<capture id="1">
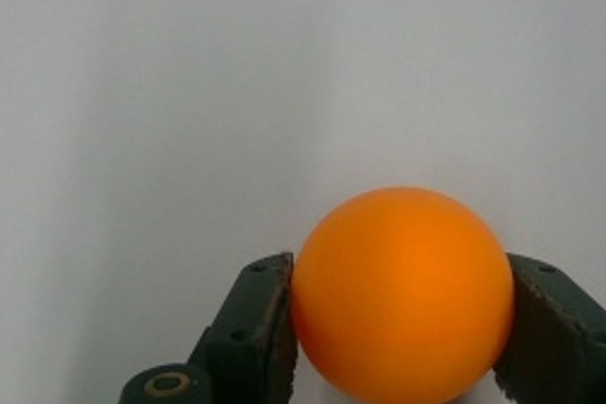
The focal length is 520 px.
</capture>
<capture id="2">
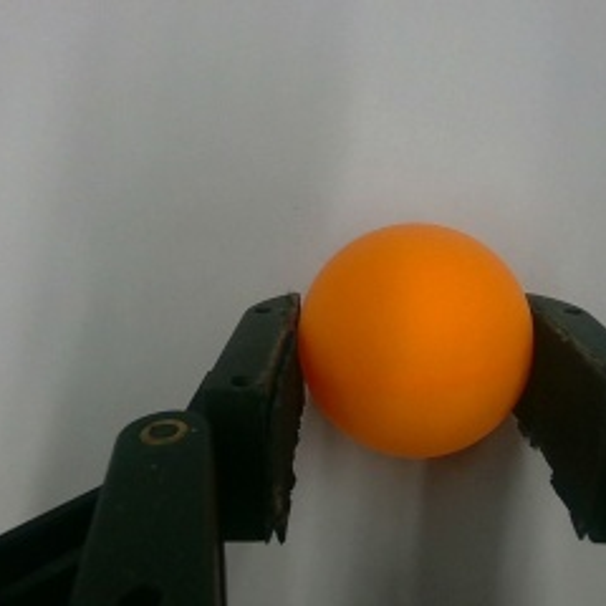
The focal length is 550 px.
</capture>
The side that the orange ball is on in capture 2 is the right.
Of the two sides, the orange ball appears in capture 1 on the right.
